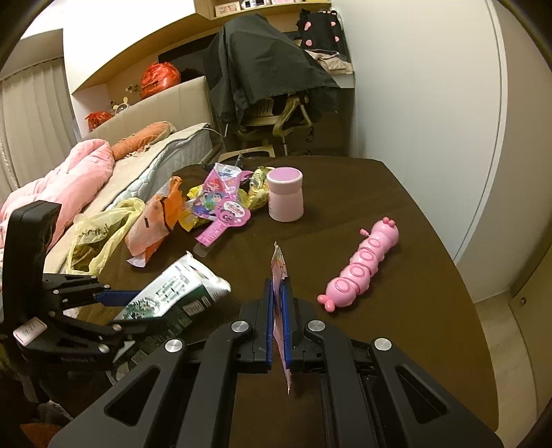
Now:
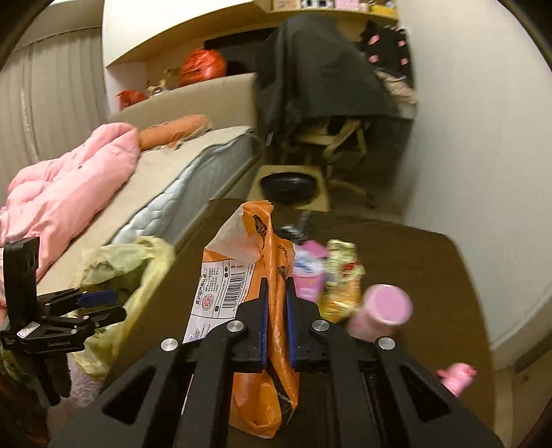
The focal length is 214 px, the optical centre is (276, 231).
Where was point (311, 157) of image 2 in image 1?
[267, 141]
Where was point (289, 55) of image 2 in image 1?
[229, 54]
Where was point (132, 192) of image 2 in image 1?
[112, 185]
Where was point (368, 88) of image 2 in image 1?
[299, 67]
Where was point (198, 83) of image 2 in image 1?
[157, 94]
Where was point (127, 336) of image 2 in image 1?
[110, 256]
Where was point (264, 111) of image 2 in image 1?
[216, 106]
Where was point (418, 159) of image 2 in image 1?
[363, 121]
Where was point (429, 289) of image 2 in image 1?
[347, 186]
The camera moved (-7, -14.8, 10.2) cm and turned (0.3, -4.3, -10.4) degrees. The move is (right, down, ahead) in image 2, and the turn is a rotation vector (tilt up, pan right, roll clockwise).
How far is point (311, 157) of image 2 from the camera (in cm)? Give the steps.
In image 1: (267, 141)
Lens distortion: too large to triangulate
Estimated depth ≈ 143.7 cm
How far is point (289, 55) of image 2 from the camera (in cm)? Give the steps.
In image 1: (229, 54)
Lens distortion: too large to triangulate
Estimated depth ≈ 70.0 cm
